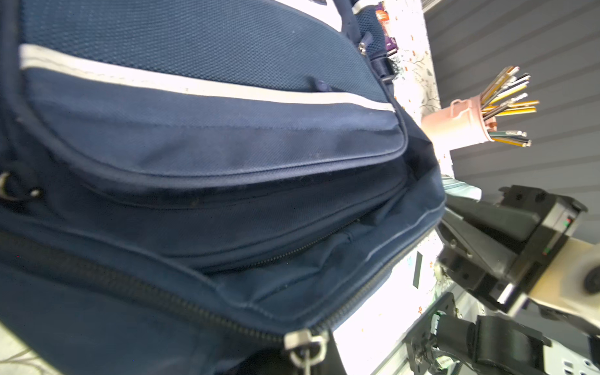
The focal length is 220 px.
Question: Along the viewing direction, how far away is pixel 348,112?
[A] 13.7 centimetres
[B] 62.4 centimetres
[C] 29.2 centimetres
Answer: [A]

Question: Pick the farther one: pixel 246,167 or pixel 483,78.
[A] pixel 483,78
[B] pixel 246,167
Answer: [A]

Question: Check if pixel 508,234 is closer to camera than pixel 197,50.
[A] No
[B] Yes
Answer: [A]

Question: Depth of pixel 170,119 from the viewer?
[A] 3.2 centimetres
[B] 8.6 centimetres
[C] 5.3 centimetres
Answer: [B]

Question: Find the depth of pixel 86,24.
[A] 8.0 centimetres
[B] 13.0 centimetres
Answer: [A]

